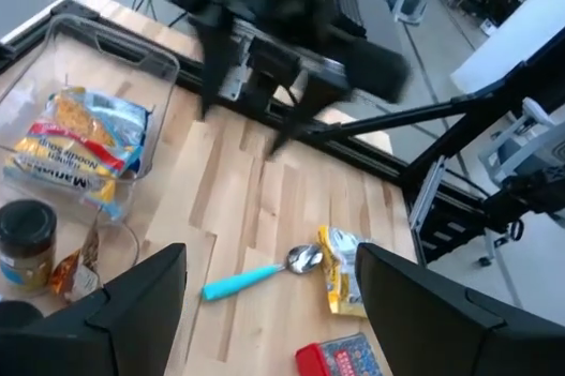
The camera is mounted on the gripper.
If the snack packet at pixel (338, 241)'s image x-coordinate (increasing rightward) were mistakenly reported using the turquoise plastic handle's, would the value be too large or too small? Too small
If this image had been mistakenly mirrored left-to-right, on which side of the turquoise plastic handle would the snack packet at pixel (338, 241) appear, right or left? Left
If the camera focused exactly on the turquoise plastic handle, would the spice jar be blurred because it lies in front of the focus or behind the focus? In front of the focus
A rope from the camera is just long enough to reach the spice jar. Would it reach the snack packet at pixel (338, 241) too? No
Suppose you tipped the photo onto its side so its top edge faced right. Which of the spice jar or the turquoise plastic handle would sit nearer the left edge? The turquoise plastic handle
